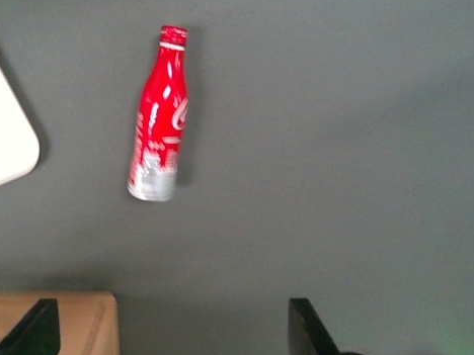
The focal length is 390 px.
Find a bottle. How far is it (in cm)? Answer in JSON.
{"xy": [163, 101], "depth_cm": 41.1}
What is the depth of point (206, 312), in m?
0.528
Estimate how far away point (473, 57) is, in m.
0.448
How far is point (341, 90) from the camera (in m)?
0.453
